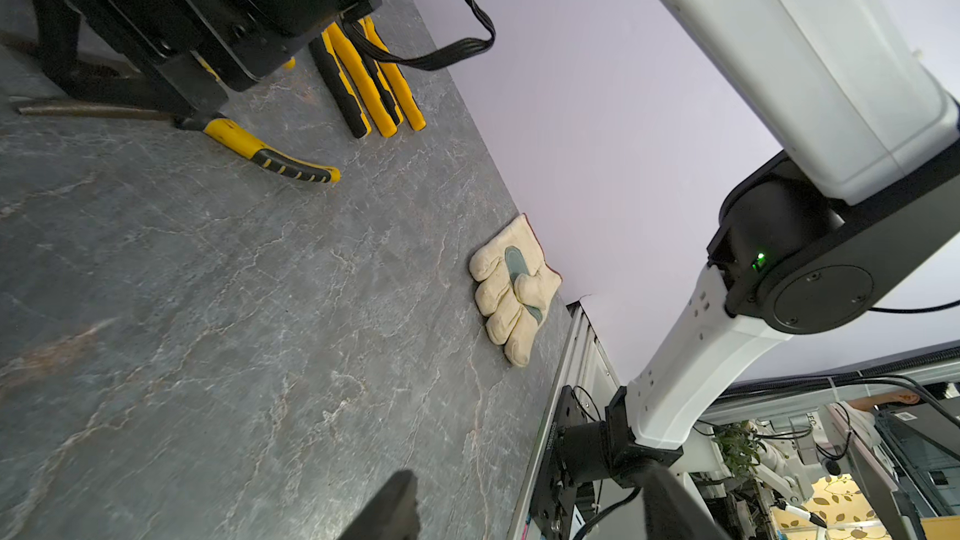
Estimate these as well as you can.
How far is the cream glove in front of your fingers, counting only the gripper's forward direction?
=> approximately 38.4 cm
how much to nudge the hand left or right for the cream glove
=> left 0.4 cm
